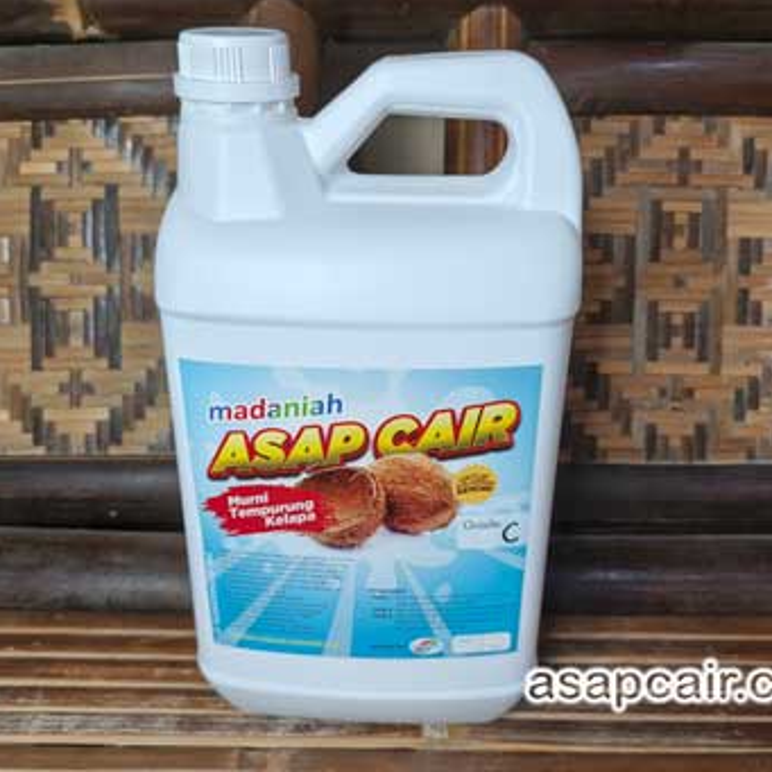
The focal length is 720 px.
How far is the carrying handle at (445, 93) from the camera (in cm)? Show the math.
Edges: (302, 126), (579, 160)
True size: about 12.0 cm
Size in the image = sqrt((579 - 302)^2 + (160 - 126)^2) = 279 px
Depth = focal length * true size / size in the image = 720 * 12.0 / 279 = 31.0 cm
